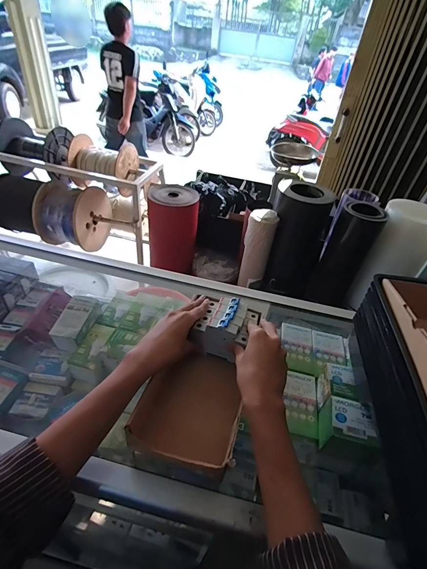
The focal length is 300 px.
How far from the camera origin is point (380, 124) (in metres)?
2.029

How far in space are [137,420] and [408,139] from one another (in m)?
2.465

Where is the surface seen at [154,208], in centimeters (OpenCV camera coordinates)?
(-28.4, -36.2, 145.9)

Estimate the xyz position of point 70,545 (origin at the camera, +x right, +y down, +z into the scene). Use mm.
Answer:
(-473, 863, 953)

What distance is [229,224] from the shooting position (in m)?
1.815

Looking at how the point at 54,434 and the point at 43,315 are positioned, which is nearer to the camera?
the point at 54,434

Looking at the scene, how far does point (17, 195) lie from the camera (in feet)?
5.656

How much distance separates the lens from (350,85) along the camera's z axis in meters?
1.937

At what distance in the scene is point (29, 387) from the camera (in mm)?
534

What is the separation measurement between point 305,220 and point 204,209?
2.013 ft

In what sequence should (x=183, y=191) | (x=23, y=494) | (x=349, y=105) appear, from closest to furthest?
(x=23, y=494) → (x=183, y=191) → (x=349, y=105)

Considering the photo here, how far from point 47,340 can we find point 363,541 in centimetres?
59.4

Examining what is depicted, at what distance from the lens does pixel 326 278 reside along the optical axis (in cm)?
137.0

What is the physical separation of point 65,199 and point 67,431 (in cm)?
158.2

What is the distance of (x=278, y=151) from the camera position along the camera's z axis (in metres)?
1.773

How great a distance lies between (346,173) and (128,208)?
1.673m

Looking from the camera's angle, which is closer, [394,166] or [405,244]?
[405,244]

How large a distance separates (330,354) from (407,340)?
264 millimetres

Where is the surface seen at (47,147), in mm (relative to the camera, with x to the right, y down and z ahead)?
(-903, -746, 1664)

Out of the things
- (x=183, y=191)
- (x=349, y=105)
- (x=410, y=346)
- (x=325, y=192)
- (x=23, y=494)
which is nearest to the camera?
(x=23, y=494)

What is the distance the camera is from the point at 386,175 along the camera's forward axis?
2189mm

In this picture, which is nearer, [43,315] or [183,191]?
[43,315]

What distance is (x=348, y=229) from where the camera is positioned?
4.063 ft
